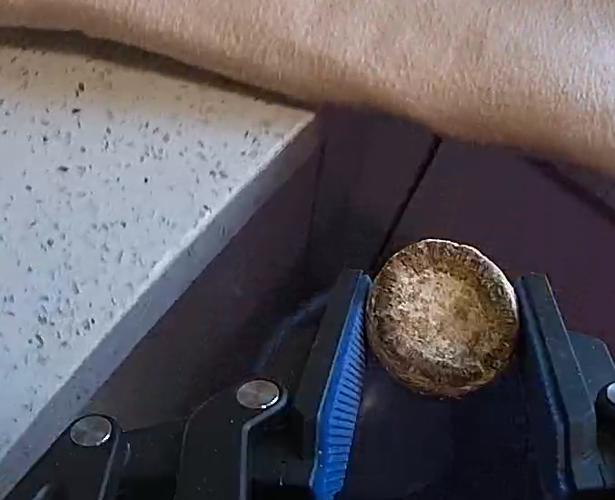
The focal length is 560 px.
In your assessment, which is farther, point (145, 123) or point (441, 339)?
point (145, 123)

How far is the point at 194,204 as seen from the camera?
0.589 ft

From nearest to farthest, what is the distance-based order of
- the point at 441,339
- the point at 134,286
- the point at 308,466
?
the point at 308,466 → the point at 441,339 → the point at 134,286

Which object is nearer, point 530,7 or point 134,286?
point 134,286

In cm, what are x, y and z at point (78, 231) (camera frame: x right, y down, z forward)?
(-7.6, -0.3, 17.4)

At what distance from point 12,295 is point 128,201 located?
0.170ft

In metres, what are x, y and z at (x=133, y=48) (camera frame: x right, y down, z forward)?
(-0.069, -0.072, 0.197)

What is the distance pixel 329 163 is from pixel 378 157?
57mm

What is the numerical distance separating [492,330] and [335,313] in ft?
0.102

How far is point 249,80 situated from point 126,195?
2.22 inches

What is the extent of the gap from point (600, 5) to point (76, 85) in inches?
8.59

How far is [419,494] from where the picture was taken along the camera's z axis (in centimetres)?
59.2

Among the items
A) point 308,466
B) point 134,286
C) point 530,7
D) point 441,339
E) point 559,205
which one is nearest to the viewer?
point 308,466

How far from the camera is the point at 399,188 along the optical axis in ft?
1.299

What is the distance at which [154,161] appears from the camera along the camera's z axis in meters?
0.183

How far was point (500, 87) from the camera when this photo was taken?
0.179m

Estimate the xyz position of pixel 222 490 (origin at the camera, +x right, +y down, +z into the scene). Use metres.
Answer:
(-0.012, 0.031, 0.068)

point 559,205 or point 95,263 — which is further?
point 559,205

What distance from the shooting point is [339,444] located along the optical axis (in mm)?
86

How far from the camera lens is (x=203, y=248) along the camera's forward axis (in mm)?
190

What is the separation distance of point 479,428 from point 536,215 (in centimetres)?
33.1

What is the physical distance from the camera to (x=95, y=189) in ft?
0.587

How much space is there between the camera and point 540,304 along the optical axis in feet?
0.332
